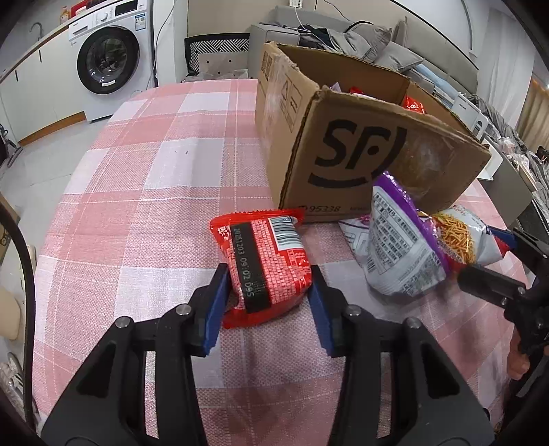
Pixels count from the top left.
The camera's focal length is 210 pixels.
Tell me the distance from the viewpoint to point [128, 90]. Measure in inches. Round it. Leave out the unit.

38

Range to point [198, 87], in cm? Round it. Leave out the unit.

32

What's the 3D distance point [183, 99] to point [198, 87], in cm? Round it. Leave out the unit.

6

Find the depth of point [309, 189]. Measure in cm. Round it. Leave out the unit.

13

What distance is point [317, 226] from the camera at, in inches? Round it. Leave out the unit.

6

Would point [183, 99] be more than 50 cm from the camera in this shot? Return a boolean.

False

